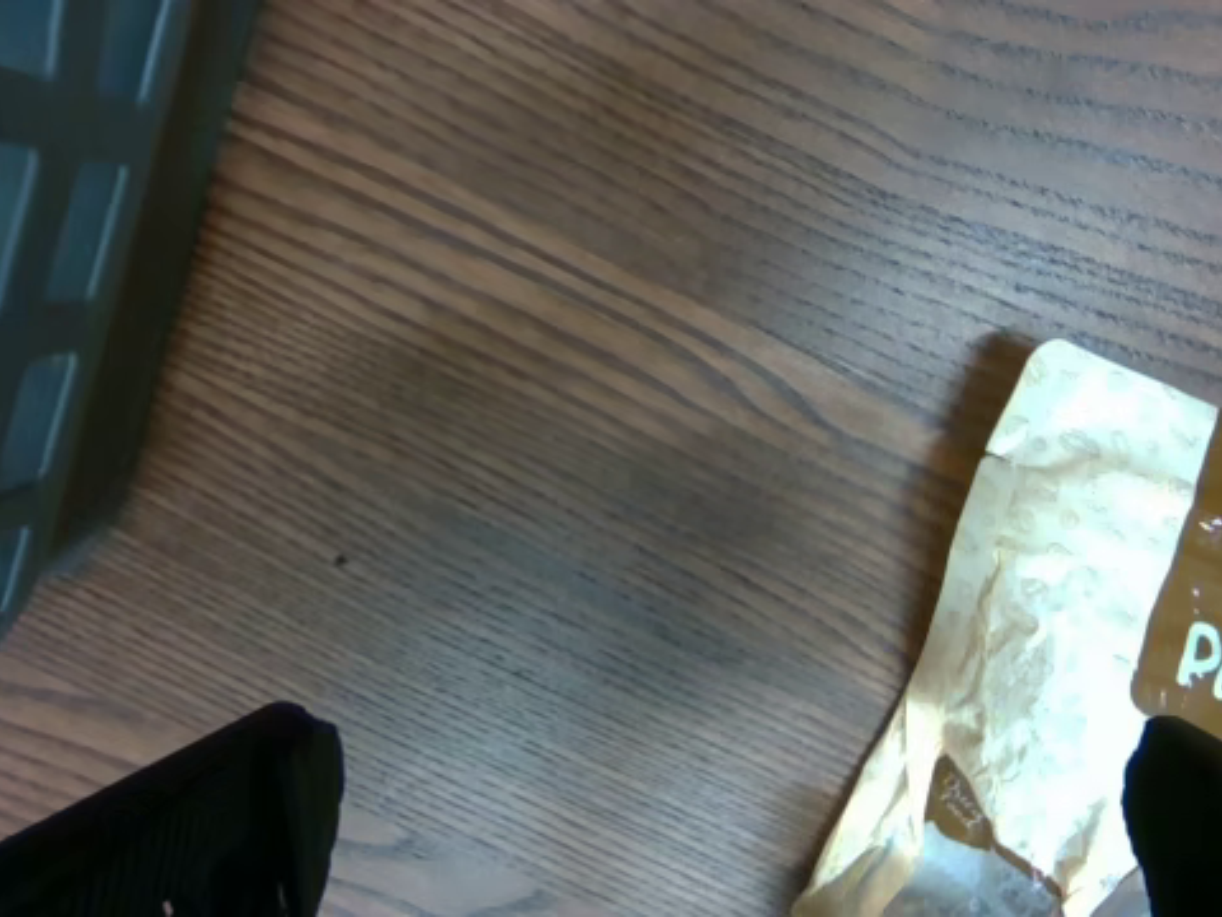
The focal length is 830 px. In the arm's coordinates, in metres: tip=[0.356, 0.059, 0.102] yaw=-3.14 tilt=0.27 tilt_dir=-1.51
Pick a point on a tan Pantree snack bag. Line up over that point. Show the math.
Tan Pantree snack bag: at (1197, 582)
Spot straight below the gripper: (727, 513)
Error right in the image ~ 0.100 m
Error up in the image ~ -0.005 m
Image right, in the arm's axes = (cos(yaw), sin(yaw)) = (cos(-3.14), sin(-3.14)) = (-1.000, -0.002)
Image up, in the arm's axes = (-sin(yaw), cos(yaw)) = (0.002, -1.000)
Move = error right * image right + error up * image up = 0.100 * (-1.000, -0.002) + (-0.005) * (0.002, -1.000) = (-0.100, 0.005) m
New position = tip + move = (0.356, 0.059) + (-0.100, 0.005) = (0.256, 0.064) m
Length of the move = sqrt((-0.100)**2 + 0.005**2) = 0.100 m
Lined up before moving (within 0.02 m)? 0.100 >= 0.02, so no
